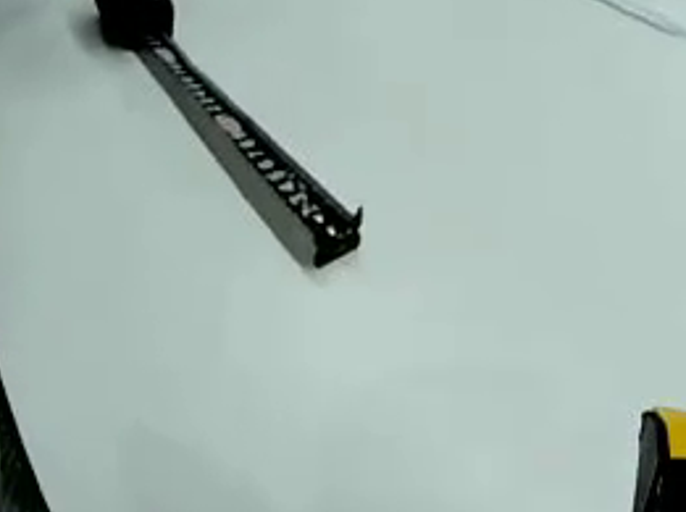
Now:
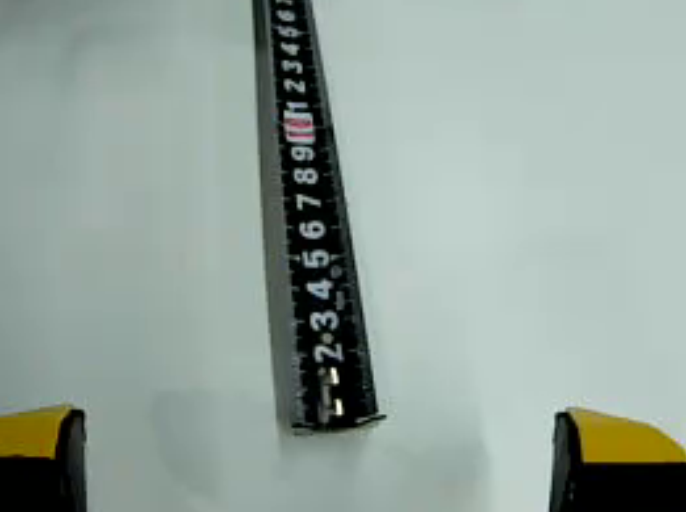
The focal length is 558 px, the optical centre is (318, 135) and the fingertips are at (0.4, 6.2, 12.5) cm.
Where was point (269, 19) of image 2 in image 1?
[188, 95]
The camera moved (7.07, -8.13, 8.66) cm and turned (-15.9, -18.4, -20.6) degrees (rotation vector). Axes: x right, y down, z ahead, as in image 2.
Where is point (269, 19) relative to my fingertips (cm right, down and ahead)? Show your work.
Same point in image 1: (188, 95)
Lens distortion: small
Without the rotation = (188, 95) rotated by (15.9, 18.4, 20.6) degrees = (417, -77)
Parallax in x = 417 - 269 = 148 px
Pixels from centre = 417 - 318 = 99 px
Depth = (focal length * move right - pixels from centre * move ahead) / parallax = (558 * 7.07 - 99 * 8.66) / 148 = (3945.06 - 857.34) / 148 = 3087.72 / 148 = 20.9 cm
Right of the camera = (x - centre x) * depth / focal length = (269 - 318) * 20.9 / 558 = -1.8 cm
Down from the camera = (y - centre y) * depth / focal length = (19 - 135) * 20.9 / 558 = -4.3 cm
From the fingertips = (right, down, depth) - fingertips = (-1.8, -4.3, 20.9) - (0.4, 6.2, 12.5) = (-2.2, -10.5, 8.4) cm
Would the fingertips close on that exact spot? no
